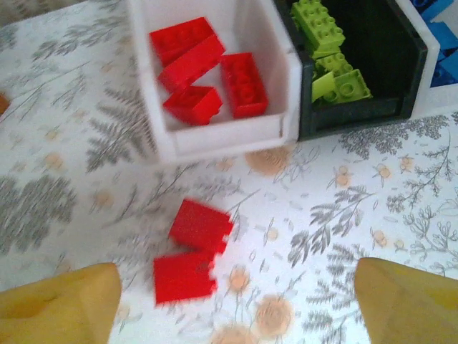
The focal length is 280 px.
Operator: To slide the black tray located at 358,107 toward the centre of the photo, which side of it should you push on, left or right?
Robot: Right.
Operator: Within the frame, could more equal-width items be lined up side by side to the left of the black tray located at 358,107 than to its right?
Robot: Yes.
